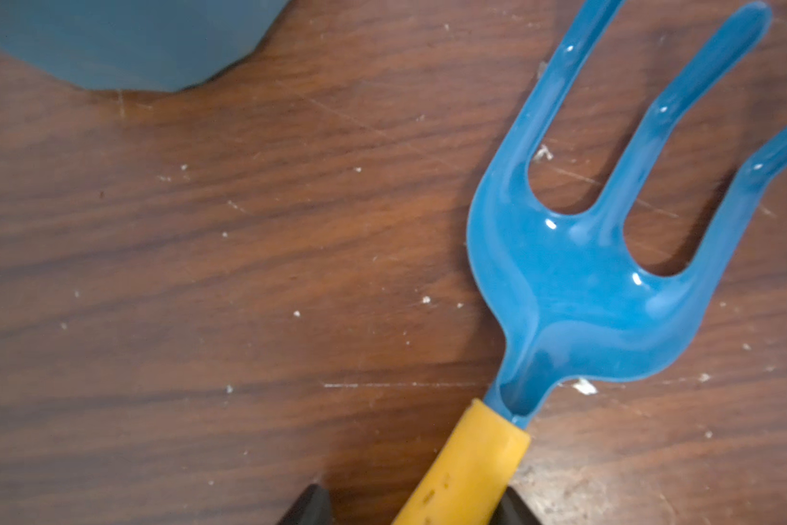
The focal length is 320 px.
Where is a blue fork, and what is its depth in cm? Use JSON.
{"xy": [593, 318], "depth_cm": 9.1}
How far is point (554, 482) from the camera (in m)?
0.096
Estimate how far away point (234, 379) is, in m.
0.097
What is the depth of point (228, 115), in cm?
9.8
